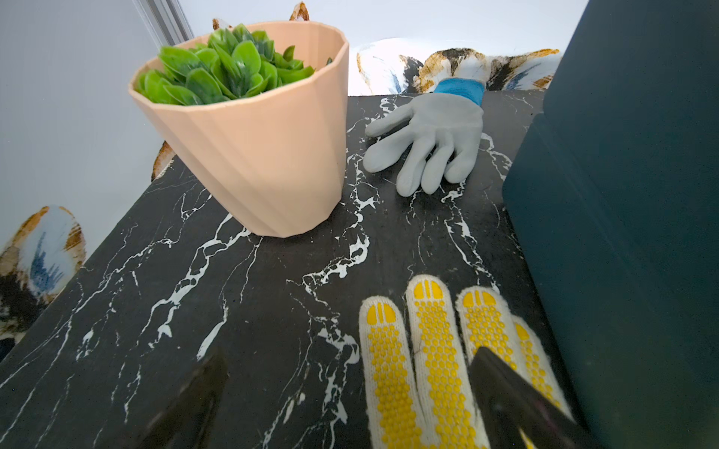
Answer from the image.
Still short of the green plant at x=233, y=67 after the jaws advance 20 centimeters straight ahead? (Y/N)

N

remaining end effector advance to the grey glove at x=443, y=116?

Approximately 23.4 centimeters.

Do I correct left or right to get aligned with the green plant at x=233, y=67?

Should be left.

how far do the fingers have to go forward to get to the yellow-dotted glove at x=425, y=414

Something like 1.2 centimeters.

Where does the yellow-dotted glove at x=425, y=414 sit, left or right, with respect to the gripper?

Confirmed: right.

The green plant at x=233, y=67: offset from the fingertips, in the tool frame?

The TCP reaches the green plant at x=233, y=67 after a tool-frame translation of 6.7 centimeters left, 9.6 centimeters up and 10.1 centimeters forward.

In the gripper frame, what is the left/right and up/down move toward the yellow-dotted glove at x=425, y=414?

The alignment correction needed for the yellow-dotted glove at x=425, y=414 in the gripper's own frame is 3.9 centimeters right and 5.6 centimeters down.

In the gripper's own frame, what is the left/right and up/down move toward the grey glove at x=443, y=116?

The in-plane displacement from the gripper axis to the grey glove at x=443, y=116 amounts to 10.2 centimeters right and 5.8 centimeters up.

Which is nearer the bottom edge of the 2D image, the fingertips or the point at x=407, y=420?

The point at x=407, y=420 is closer to the bottom edge than the fingertips.

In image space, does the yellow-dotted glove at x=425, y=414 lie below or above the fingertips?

In the frame, the yellow-dotted glove at x=425, y=414 is below the fingertips.

